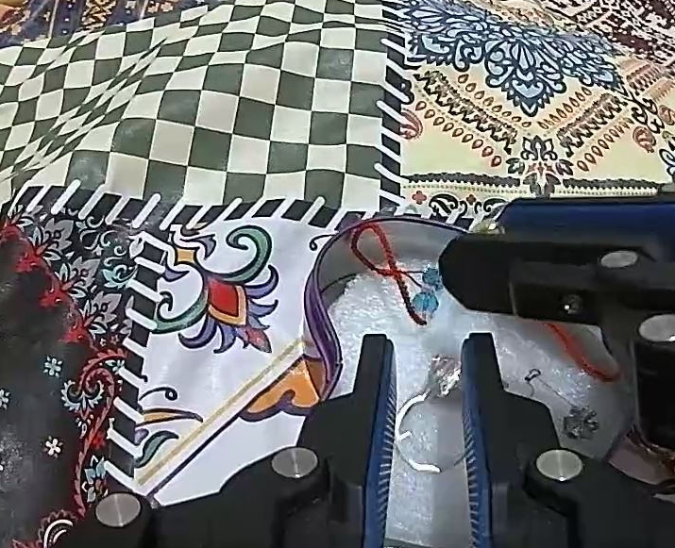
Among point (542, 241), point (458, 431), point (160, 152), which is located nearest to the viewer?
point (542, 241)

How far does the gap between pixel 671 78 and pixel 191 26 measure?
25.9cm

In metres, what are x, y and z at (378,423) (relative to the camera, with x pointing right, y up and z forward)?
(0.006, -0.025, 0.095)

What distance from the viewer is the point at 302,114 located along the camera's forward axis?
222mm

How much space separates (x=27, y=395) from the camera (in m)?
0.171

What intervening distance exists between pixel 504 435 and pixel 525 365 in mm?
76

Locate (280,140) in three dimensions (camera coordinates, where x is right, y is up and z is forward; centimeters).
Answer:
(-2.2, 5.1, 21.8)

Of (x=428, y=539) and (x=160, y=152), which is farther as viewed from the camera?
(x=160, y=152)

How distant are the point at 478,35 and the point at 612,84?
0.069 m

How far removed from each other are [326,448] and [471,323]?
8.8 cm

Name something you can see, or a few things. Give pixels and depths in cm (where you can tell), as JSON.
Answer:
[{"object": "purple-rimmed tray", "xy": [327, 279], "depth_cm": 16.6}, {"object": "patchwork bedspread", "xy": [206, 108], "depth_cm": 20.7}, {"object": "thin silver hoop", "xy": [429, 430]}, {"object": "red thread bracelet", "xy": [390, 264]}]

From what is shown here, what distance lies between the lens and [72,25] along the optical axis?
1.192 ft

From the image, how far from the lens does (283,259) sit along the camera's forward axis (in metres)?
0.192

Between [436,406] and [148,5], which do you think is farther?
[148,5]

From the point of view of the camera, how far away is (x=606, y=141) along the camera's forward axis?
21.8cm

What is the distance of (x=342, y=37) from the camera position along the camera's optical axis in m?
0.230

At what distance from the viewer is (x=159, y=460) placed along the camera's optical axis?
157 millimetres

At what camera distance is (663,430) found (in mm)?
72
